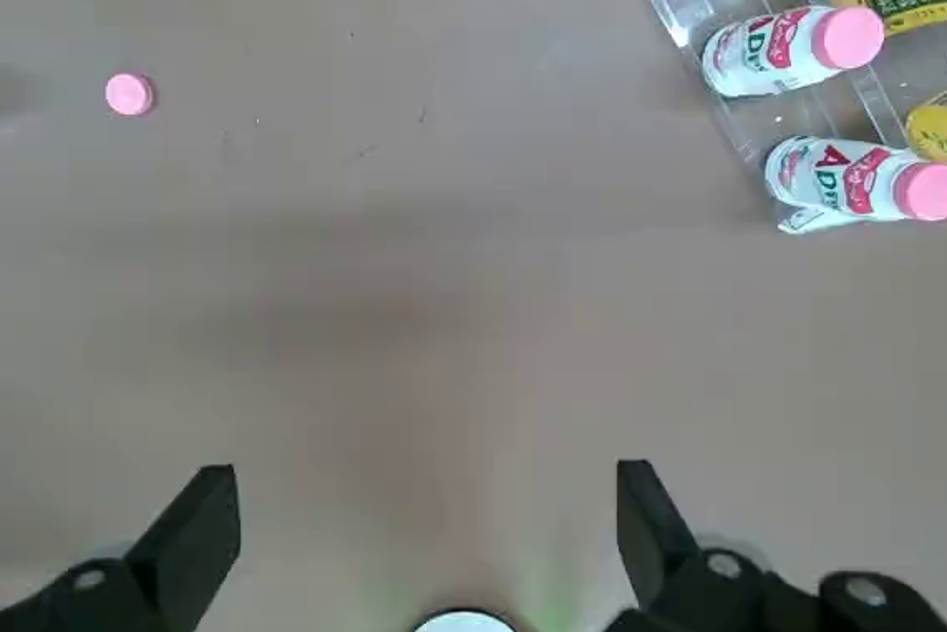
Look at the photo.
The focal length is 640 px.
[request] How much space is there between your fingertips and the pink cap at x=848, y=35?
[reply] ~16.1in
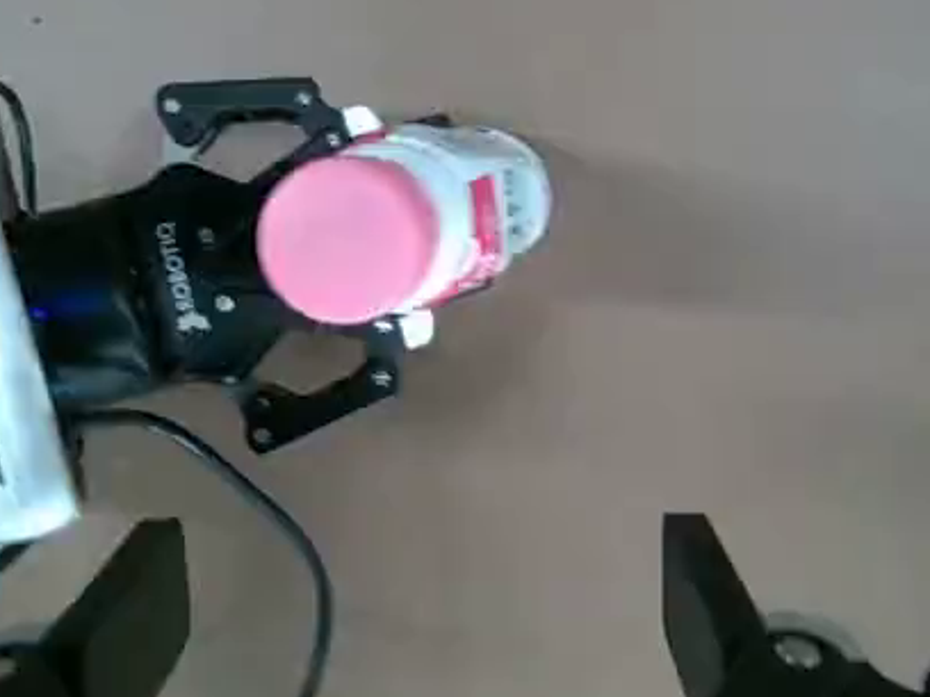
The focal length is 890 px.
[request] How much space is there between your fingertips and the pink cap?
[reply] ~3.0in
